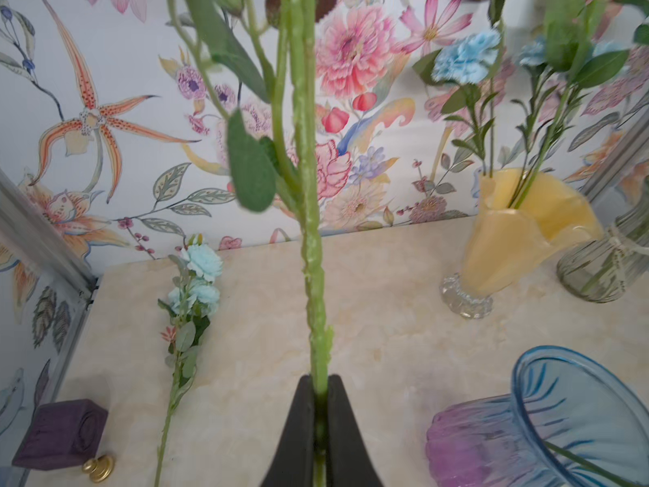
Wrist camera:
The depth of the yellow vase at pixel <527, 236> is 32.7 cm.
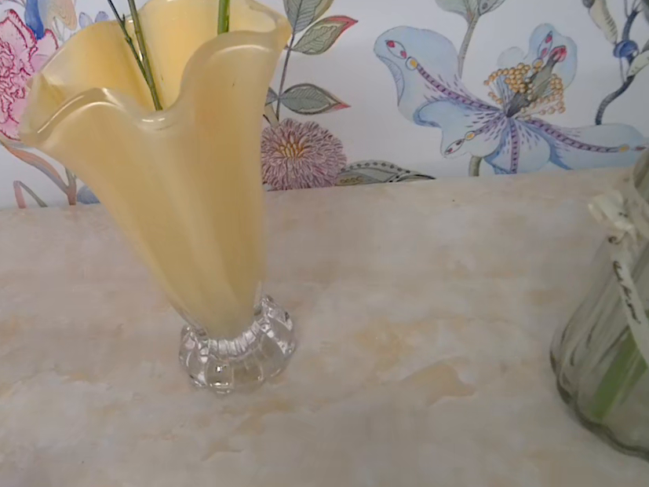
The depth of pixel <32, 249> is 54.3 cm.
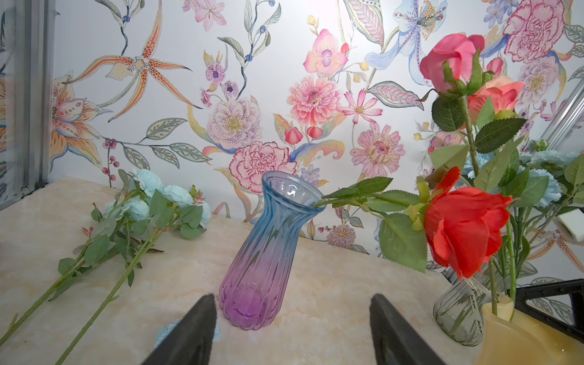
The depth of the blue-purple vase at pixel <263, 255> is 33.0 cm.
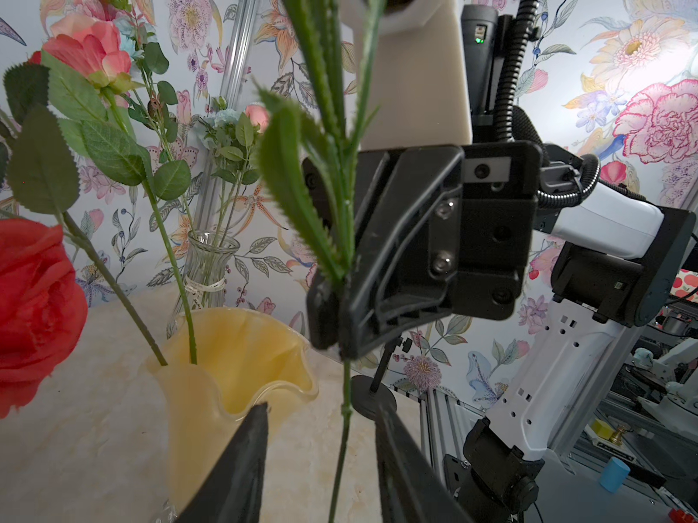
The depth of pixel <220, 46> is 68.2 cm.
